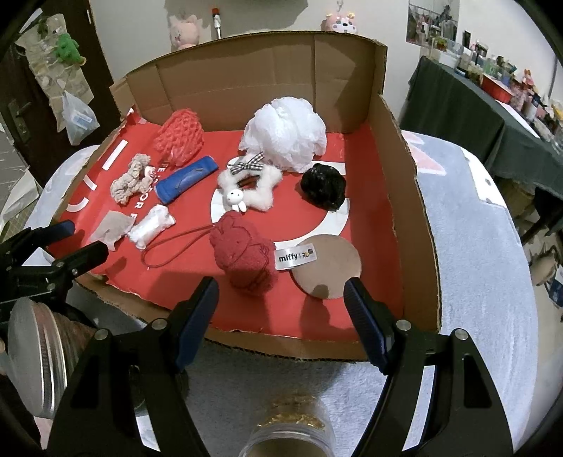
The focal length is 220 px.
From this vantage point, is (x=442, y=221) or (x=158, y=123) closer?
(x=442, y=221)

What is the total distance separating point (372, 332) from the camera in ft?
0.24

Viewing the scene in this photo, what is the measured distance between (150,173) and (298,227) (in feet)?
0.65

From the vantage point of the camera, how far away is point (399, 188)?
0.468ft

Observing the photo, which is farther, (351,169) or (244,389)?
(351,169)

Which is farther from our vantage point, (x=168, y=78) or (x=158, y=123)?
(x=158, y=123)

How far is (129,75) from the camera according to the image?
8.26 inches

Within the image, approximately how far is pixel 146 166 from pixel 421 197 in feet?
0.96

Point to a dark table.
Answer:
[474,109]

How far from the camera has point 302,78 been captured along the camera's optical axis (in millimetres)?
214

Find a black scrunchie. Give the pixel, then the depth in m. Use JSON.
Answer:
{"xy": [324, 187], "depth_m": 0.179}

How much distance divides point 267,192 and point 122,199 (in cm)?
18.0

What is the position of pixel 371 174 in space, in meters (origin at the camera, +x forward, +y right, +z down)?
(0.199, 0.090, -0.049)

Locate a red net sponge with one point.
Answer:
(179, 137)

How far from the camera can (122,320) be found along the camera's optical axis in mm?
149

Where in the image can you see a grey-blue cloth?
(474, 246)

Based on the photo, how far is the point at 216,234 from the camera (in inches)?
6.36

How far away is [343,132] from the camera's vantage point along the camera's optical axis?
264 mm

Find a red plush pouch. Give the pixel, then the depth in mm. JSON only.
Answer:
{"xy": [244, 260], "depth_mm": 140}

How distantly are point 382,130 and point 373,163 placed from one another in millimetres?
36

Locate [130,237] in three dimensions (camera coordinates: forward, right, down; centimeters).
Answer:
(17.1, -14.1, 1.2)

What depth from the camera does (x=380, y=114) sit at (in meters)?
0.18

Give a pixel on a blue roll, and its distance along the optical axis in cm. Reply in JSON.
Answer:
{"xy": [186, 179], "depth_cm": 21.8}
